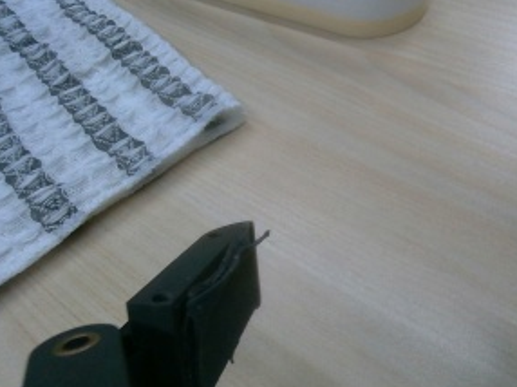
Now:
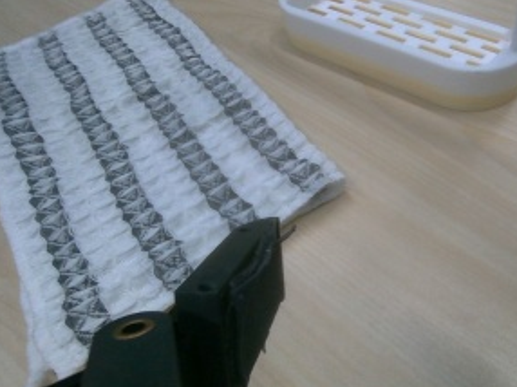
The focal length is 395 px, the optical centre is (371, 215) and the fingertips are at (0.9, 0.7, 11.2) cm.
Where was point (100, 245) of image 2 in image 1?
out of view
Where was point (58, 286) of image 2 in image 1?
out of view
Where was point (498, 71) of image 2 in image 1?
out of view
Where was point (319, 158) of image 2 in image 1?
[215, 90]
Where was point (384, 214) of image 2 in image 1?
[286, 139]
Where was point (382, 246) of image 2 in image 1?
[283, 169]
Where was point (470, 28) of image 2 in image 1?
out of view
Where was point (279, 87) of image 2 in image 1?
[174, 30]
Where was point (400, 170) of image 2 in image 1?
[302, 97]
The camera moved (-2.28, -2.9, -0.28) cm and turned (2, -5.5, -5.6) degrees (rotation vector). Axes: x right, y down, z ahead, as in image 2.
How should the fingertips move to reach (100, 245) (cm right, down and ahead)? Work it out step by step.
Same point in image 1: out of view, so can't triangulate
Depth by eye ≈ 16.9 cm
Right of the camera = (x − centre x) × depth / focal length = (100 − 371) × 16.9 / 395 = -11.6 cm
Down from the camera = (y − centre y) × depth / focal length = (245 − 215) × 16.9 / 395 = 1.3 cm
Offset = (right, down, depth) − fingertips = (-11.6, 1.3, 16.9) − (0.9, 0.7, 11.2) = (-12.5, 0.6, 5.7) cm
Between the fingers? no
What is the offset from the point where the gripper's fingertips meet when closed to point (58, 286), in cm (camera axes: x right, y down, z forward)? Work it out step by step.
Same point in image 1: out of view, so can't triangulate
Depth by eye ≈ 15.9 cm
Right of the camera ≈ -12.8 cm
Down from the camera ≈ 2.9 cm
Offset = (right, down, depth) − fingertips = (-12.8, 2.9, 15.9) − (0.9, 0.7, 11.2) = (-13.7, 2.2, 4.7) cm
Between the fingers? no
